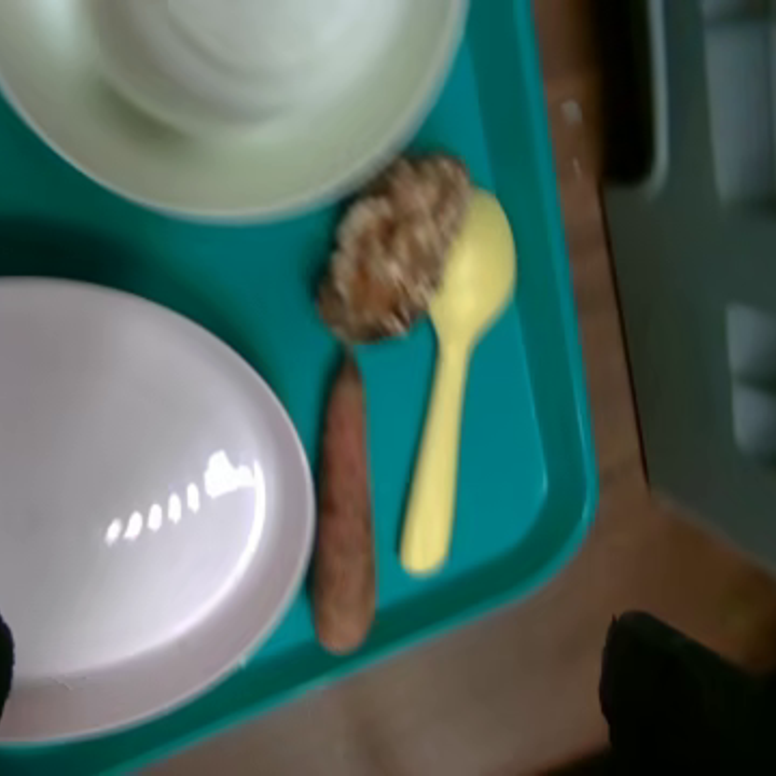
Q1. To get the plate at pixel (x=20, y=449) out of the picture by the longest sideways route, do I slide it right or left?
A1. right

Q2. If you ran np.fliplr on the photo, which side would the plate at pixel (x=20, y=449) appear on, left or right?
A2. right

